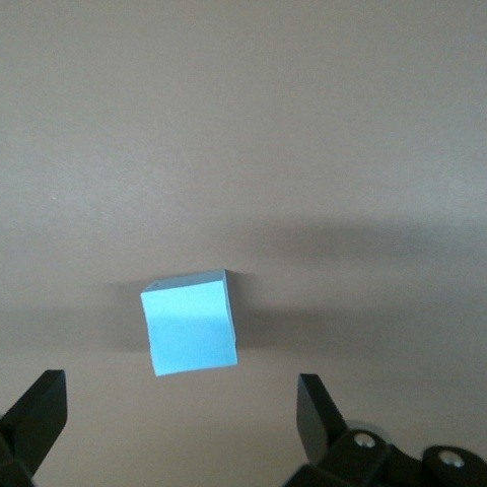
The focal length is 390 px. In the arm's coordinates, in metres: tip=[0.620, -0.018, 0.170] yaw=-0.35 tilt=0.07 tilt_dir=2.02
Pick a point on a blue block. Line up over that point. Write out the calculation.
Blue block: at (187, 309)
Spot straight below the gripper: (200, 332)
Offset right in the image ≈ -0.009 m
Offset up in the image ≈ 0.016 m
Image right, in the arm's axes = (cos(yaw), sin(yaw)) = (cos(-0.35), sin(-0.35)) = (0.939, -0.343)
Image up, in the arm's axes = (-sin(yaw), cos(yaw)) = (0.343, 0.939)
Move = offset right × image right + offset up × image up = -0.009 × (0.939, -0.343) + 0.016 × (0.343, 0.939) = (-0.003, 0.018) m
Target = tip + move = (0.620, -0.018) + (-0.003, 0.018) = (0.617, 0.000) m
Distance to move = √((-0.003)² + 0.018²) = 0.018 m
Lined up already (within 0.02 m)? 0.018 < 0.02, so yes
